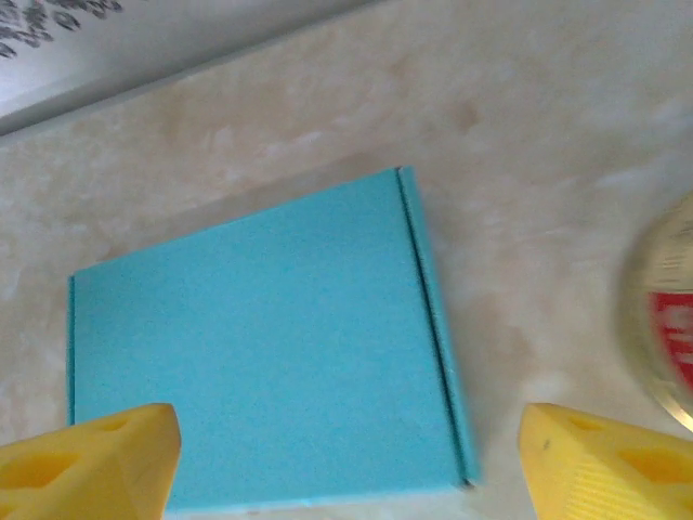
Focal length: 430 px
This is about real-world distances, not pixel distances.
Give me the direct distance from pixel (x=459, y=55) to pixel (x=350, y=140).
about 7.0 centimeters

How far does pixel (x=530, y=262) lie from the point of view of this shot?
about 18.6 centimeters

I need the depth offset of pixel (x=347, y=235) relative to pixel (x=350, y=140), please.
about -4.6 centimeters

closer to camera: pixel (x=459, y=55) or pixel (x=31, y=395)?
pixel (x=459, y=55)

